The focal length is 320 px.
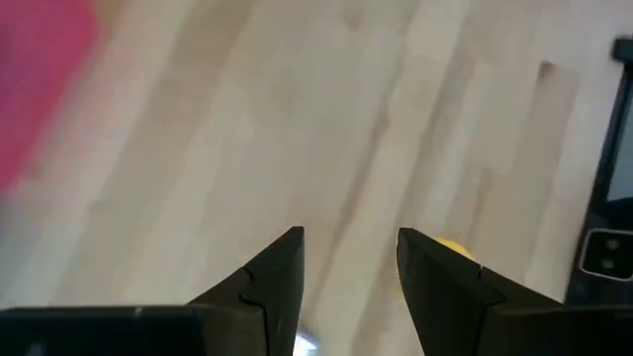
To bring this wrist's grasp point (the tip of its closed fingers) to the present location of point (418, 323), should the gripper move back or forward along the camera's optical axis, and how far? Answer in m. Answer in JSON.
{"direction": "back", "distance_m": 0.021}

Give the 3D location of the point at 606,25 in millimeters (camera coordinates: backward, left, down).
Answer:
(-341, -308, -168)

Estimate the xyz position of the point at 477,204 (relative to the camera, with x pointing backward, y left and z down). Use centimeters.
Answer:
(-29.8, -14.8, 2.1)

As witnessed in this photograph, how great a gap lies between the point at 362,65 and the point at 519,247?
0.226m

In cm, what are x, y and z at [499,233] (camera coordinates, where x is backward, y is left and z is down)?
(-29.9, -17.0, 4.9)

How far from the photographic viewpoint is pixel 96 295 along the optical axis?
0.242m

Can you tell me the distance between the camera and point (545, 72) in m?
0.323

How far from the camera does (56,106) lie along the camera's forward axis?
25.0cm

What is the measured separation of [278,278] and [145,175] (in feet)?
0.750

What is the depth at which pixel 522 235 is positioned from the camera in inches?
11.92

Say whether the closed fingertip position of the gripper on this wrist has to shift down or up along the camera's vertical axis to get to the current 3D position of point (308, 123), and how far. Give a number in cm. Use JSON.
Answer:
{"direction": "up", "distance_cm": 7.0}

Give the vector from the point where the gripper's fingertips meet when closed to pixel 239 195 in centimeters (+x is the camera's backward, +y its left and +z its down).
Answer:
(-15.6, 7.6, -0.8)

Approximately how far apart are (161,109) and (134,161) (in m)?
0.048

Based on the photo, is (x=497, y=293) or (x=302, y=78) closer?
(x=497, y=293)

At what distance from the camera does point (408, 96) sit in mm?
297

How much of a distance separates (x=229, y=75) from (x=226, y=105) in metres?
0.026

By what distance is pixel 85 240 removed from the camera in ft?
0.803

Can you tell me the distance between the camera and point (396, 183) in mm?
288

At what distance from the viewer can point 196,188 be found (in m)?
0.261

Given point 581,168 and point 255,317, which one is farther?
point 581,168

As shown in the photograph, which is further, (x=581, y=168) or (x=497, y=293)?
(x=581, y=168)

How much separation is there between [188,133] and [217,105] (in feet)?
0.111

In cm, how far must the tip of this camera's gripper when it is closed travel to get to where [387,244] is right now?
18.2

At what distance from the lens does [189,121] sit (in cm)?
26.5

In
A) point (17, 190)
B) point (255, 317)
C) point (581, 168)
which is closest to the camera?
point (255, 317)

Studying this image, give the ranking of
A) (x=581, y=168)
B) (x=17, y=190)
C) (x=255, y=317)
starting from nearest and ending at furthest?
(x=255, y=317)
(x=17, y=190)
(x=581, y=168)

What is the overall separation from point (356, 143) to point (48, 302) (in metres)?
0.270
